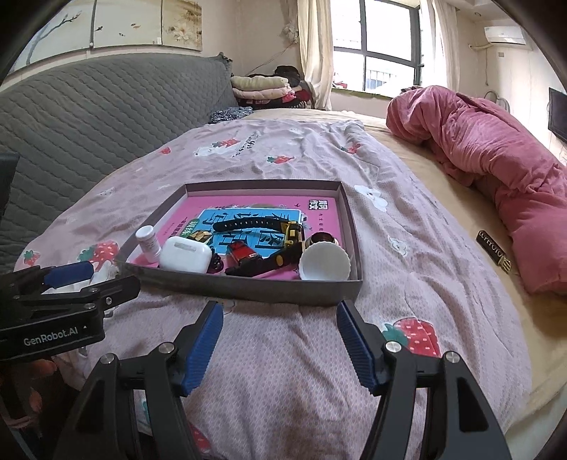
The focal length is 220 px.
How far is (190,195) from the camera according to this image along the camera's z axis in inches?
15.89

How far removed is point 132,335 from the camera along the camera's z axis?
7.26 inches

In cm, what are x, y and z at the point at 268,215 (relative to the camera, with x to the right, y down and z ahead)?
(-2.0, -4.9, 33.4)

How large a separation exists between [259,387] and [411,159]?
2.549ft

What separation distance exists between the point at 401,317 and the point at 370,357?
0.15m

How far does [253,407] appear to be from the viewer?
138 millimetres

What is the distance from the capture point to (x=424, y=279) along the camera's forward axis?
0.23 m

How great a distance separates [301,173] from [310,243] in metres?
0.30

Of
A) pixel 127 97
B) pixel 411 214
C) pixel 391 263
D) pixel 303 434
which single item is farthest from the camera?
pixel 127 97

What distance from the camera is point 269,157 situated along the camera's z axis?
0.56 m

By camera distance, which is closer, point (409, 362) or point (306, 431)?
point (409, 362)

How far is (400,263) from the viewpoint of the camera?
10.16 inches

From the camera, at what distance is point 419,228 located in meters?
0.29

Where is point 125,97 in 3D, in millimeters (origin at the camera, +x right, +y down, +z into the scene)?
(-668, -643, 579)

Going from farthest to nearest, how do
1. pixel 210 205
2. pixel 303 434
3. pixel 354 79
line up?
pixel 354 79 > pixel 210 205 > pixel 303 434

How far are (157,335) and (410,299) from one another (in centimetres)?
27.2

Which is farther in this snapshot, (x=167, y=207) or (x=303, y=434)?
(x=167, y=207)

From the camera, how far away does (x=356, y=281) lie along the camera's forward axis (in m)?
0.19

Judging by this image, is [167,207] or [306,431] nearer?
[306,431]

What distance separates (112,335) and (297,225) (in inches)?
9.92

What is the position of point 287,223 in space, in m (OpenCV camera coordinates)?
(0.008, -0.030, 0.264)

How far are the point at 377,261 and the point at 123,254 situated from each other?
1.098 ft

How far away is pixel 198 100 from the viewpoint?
1.09 meters
